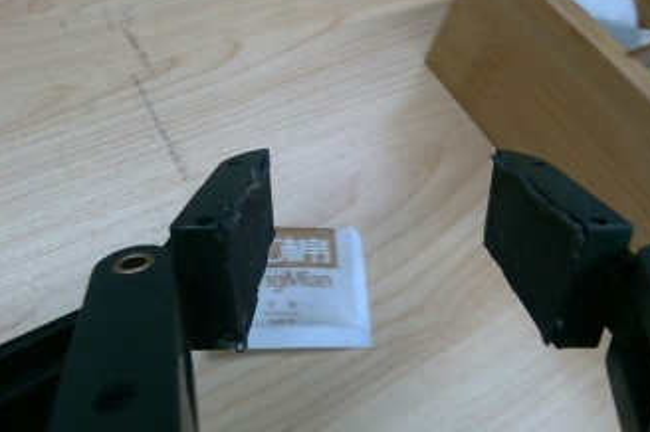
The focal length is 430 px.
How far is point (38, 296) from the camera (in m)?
0.146
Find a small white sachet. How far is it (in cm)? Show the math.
Pixel: (316, 288)
Endpoints: (310, 228), (310, 347)
Size in the image = 347 − 228 = 119 px
Real size ≈ 4.5 cm
Distance = focal length × real size ÷ size in the image = 430 × 4.5 ÷ 119 = 16.3 cm
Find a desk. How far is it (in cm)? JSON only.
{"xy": [82, 106], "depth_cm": 18.6}
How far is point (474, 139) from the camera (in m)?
0.224
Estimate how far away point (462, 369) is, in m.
0.165
